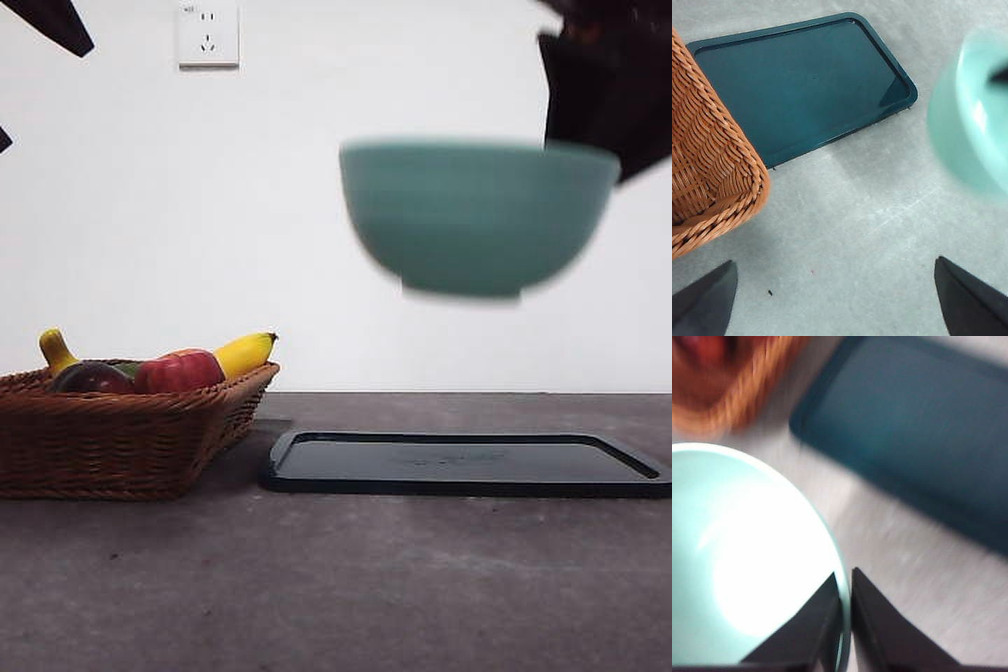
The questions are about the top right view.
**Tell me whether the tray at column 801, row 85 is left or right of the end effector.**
left

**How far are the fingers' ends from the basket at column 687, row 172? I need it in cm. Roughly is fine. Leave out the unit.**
24

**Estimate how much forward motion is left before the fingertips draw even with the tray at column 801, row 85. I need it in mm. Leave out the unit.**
323

